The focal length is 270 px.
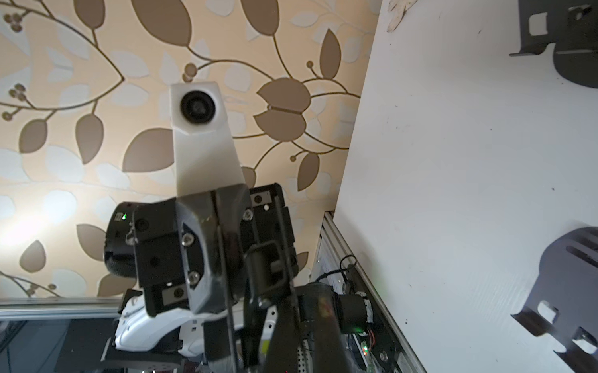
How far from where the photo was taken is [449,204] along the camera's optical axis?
0.366 meters

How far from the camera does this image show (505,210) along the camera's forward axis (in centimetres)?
29.0

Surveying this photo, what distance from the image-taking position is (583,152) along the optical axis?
22.4cm

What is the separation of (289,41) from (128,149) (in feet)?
1.507

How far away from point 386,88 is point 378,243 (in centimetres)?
29.4

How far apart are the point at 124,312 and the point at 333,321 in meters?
0.421

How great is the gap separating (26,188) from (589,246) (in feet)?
3.183

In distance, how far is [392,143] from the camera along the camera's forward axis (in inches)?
19.92

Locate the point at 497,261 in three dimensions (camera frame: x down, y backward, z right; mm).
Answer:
(77, -298, 220)

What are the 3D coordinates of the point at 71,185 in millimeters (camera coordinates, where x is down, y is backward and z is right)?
(-5, -662, -546)

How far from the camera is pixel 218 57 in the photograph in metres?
0.613

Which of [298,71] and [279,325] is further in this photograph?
[298,71]

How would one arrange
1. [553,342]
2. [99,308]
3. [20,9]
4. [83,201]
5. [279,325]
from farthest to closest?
[99,308] → [83,201] → [20,9] → [553,342] → [279,325]

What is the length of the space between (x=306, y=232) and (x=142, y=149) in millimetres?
488

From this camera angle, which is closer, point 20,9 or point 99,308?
point 20,9

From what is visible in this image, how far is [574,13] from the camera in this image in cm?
18.0

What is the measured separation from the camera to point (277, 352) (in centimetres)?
7.5

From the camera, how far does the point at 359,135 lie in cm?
64.3

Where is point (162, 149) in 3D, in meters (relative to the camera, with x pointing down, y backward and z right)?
(-0.088, -0.665, -0.337)

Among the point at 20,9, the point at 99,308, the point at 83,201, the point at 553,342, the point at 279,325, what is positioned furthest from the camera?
the point at 99,308

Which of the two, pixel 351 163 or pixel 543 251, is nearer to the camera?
pixel 543 251

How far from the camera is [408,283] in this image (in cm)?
43.9

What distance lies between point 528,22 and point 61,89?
80.6 centimetres
